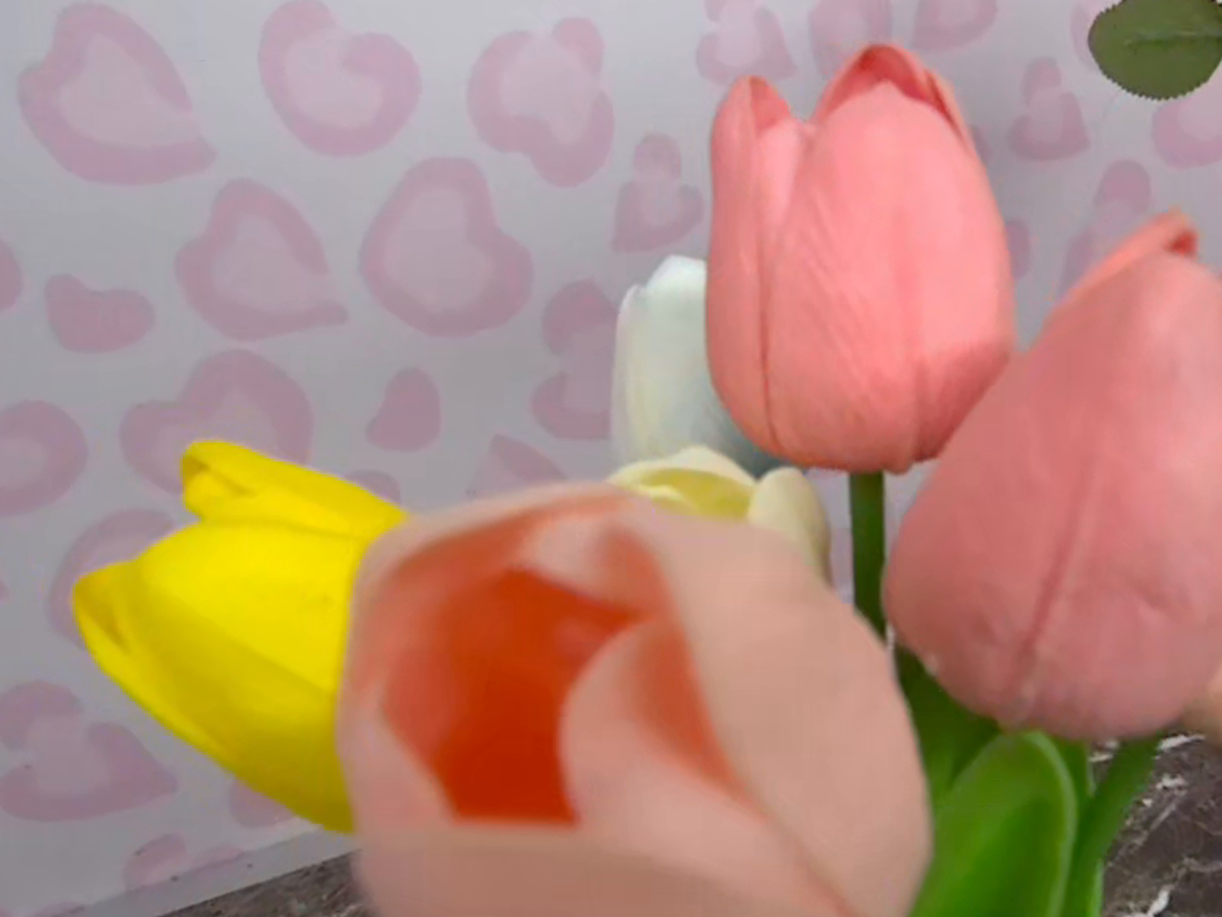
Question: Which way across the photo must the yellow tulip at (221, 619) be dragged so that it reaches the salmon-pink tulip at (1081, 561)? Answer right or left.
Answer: right

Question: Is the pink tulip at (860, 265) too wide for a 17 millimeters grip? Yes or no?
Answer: yes

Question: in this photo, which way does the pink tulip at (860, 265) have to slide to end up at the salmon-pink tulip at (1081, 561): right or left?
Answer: right

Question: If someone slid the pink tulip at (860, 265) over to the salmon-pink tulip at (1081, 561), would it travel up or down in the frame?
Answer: down

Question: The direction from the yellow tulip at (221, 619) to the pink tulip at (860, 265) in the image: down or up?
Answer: up

